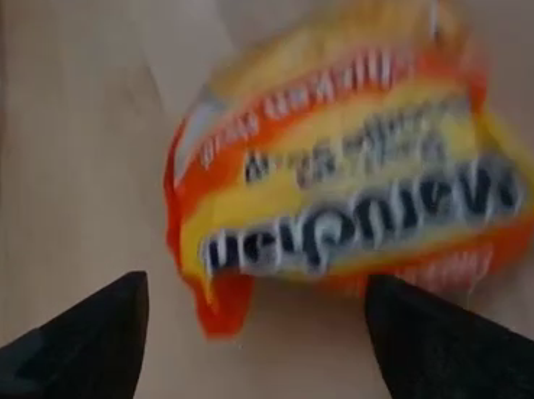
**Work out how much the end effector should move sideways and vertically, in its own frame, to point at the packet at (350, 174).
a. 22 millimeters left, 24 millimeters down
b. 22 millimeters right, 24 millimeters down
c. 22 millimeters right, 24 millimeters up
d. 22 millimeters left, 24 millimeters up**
c

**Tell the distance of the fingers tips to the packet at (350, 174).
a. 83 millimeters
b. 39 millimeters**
b

